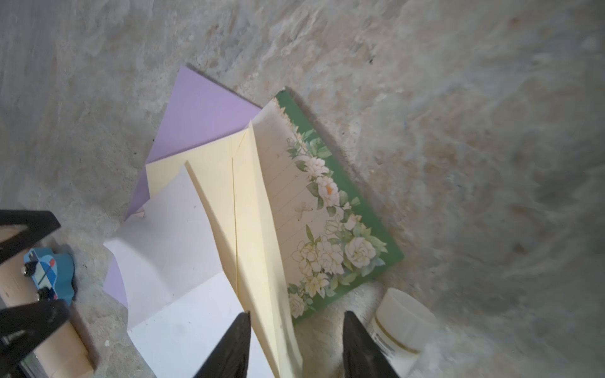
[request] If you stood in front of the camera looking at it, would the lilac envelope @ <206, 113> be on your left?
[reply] No.
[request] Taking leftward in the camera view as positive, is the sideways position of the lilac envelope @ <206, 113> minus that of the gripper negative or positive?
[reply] Positive.
